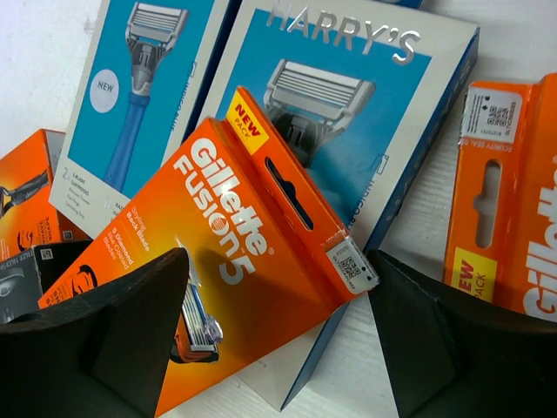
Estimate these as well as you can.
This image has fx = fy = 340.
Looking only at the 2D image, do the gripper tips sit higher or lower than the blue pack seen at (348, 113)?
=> lower
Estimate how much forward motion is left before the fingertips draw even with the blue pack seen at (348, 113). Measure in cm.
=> about 5 centimetres
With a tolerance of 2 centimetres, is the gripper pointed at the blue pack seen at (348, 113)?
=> no
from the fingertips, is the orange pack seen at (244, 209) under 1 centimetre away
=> no
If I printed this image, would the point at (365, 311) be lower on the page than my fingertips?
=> yes
